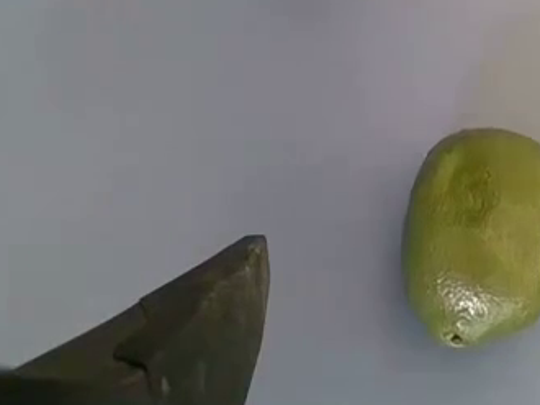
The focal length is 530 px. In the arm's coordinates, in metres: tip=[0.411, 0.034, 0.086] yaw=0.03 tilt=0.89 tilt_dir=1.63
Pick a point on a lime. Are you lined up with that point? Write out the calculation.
Lime: pixel (481, 233)
Spot straight below the gripper: (388, 347)
Gap right in the image ≈ 0.026 m
Gap up in the image ≈ 0.021 m
Image right, in the arm's axes = (cos(yaw), sin(yaw)) = (cos(0.03), sin(0.03)) = (1.000, 0.030)
Image up, in the arm's axes = (-sin(yaw), cos(yaw)) = (-0.030, 1.000)
Move = gap right × image right + gap up × image up = 0.026 × (1.000, 0.030) + 0.021 × (-0.030, 1.000) = (0.025, 0.022) m
Goal = tip + move = (0.411, 0.034) + (0.025, 0.022) = (0.436, 0.056) m
Length of the move = √(0.025² + 0.022²) = 0.033 m
Lined up (within 0.02 m)? 0.033 ≥ 0.02, so no
